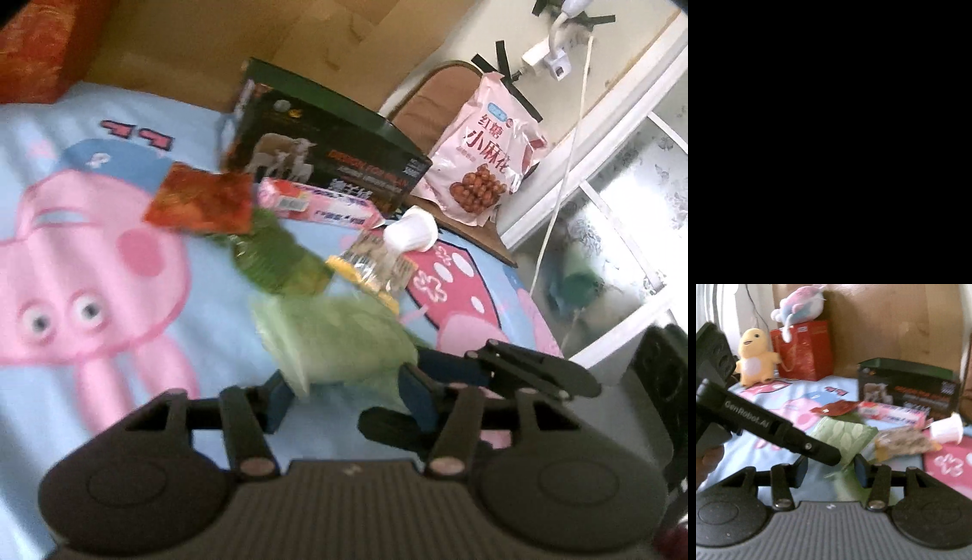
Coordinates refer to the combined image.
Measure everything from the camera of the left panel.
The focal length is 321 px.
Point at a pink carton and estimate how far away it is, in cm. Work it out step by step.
Position in the image: (318, 205)
Endpoints: (316, 223), (323, 189)
Apparent size = √((323 − 316)² + (223 − 189)²) = 35 px
Actual size ≈ 2.9 cm
Distance = focal length × actual size ÷ apparent size = 321 × 2.9 ÷ 35 = 26.6 cm
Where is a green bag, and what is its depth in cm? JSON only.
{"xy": [276, 258], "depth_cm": 20.0}
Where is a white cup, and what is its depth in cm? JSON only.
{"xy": [411, 232], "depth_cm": 30.3}
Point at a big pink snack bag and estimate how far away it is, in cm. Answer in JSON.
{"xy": [486, 164], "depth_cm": 42.1}
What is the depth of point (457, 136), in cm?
40.5
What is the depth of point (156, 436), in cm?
6.3
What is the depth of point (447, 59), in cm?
36.5
